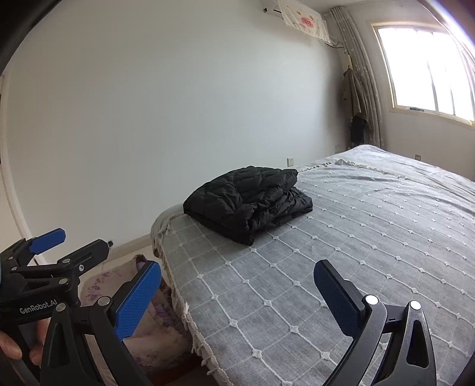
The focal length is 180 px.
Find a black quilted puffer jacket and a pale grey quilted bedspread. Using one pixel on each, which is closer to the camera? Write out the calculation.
Black quilted puffer jacket: at (248, 200), depth ~ 47.8 cm
Pale grey quilted bedspread: at (391, 220), depth ~ 39.9 cm
Depths: 39.9 < 47.8
Closer: pale grey quilted bedspread
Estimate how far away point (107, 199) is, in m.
1.12
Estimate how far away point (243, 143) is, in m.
1.46
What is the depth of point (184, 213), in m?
0.67
